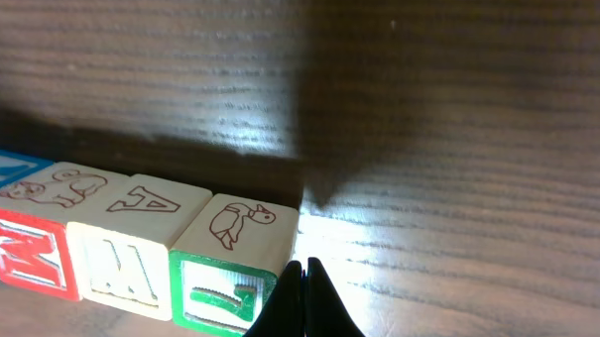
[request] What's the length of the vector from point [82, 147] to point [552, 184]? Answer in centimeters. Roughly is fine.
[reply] 16 cm
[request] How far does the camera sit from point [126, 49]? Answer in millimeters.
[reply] 97 mm
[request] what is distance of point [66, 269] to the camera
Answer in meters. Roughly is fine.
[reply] 0.09 m
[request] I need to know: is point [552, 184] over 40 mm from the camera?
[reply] Yes
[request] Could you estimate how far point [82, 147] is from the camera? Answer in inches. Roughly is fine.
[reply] 4 in
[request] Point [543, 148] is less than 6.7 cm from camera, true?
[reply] No
